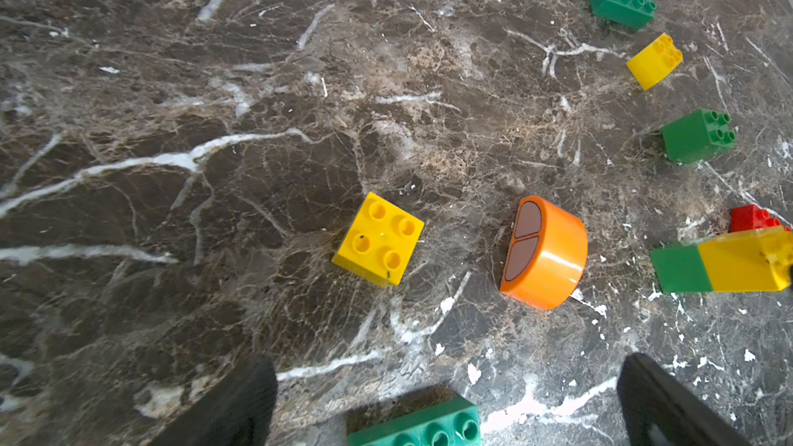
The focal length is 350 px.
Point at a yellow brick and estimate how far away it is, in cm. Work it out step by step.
Location: (375, 250)
Endpoints: (351, 226), (409, 258)
Apparent size = √((409 - 351)² + (258 - 226)²) = 66 px
Actual size ≈ 3.1 cm
Depth = focal length × actual size / apparent size = 350 × 3.1 / 66 = 16.4 cm
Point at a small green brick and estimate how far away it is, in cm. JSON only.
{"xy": [427, 445], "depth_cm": 16.5}
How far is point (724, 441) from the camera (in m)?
0.065
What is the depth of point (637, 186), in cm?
29.7
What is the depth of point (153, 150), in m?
0.173
